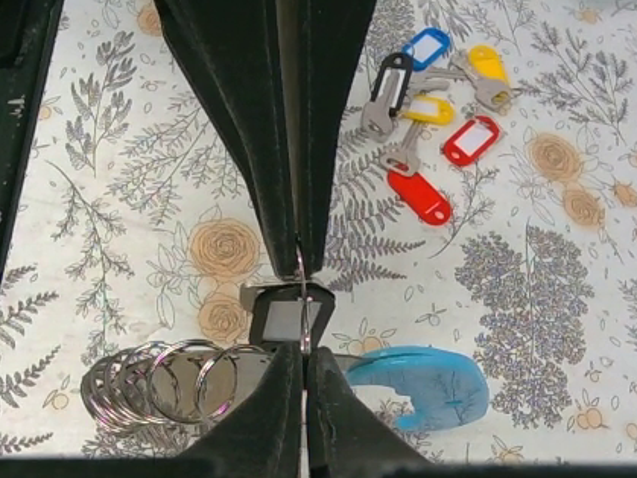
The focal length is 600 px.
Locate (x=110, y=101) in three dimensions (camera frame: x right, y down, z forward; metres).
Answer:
(-0.127, -0.083, 0.367)

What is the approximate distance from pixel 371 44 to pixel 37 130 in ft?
0.755

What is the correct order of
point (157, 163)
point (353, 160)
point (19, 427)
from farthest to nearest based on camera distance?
point (353, 160) → point (157, 163) → point (19, 427)

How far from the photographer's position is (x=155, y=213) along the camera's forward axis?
33.7 cm

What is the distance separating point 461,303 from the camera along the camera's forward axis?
34.7cm

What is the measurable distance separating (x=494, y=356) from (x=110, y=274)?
0.217 metres

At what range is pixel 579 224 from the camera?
15.44 inches

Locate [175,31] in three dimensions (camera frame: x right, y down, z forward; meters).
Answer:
(-0.038, -0.055, 0.161)

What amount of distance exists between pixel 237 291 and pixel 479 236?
155 mm

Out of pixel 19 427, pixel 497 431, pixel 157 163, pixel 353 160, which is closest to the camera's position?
pixel 19 427

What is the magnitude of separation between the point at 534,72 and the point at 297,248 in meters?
0.365

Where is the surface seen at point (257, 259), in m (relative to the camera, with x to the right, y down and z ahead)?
(-0.034, 0.012, 0.335)

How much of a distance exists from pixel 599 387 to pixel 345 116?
22.6 cm

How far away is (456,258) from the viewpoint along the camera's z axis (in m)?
0.361

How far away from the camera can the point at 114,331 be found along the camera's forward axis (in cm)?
30.1

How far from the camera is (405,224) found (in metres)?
0.366

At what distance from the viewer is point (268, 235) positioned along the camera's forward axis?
14.6 cm

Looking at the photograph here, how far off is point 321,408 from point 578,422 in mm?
278

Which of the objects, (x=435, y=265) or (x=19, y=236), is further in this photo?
(x=435, y=265)

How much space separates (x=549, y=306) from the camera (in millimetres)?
357

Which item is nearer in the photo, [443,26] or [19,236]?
[19,236]

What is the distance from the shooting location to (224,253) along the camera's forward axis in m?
0.333

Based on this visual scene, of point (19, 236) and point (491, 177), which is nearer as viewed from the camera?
point (19, 236)
